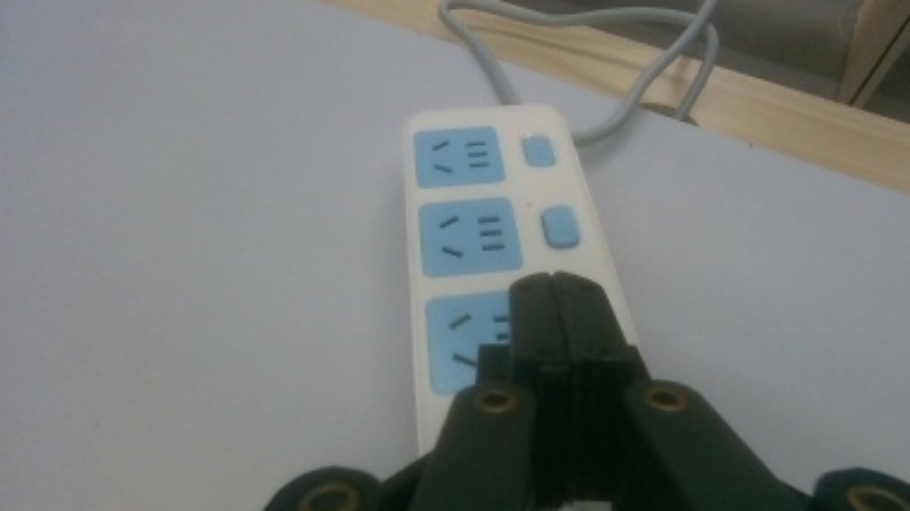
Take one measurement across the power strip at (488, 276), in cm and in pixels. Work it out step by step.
True size ~ 6.9 cm
Endpoints: (412, 282), (612, 267)
Apparent size = sqrt((612 - 412)**2 + (282 - 267)**2) = 201 px
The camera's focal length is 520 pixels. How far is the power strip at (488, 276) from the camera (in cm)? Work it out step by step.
Depth = focal length * true size / apparent size = 520 * 6.9 / 201 = 17.9 cm
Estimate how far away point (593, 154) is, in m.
0.26
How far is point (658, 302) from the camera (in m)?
0.21
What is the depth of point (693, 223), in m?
0.23
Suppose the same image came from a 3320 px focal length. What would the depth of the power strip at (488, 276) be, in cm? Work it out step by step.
Depth = focal length * true size / apparent size = 3320 * 6.9 / 201 = 114.0 cm
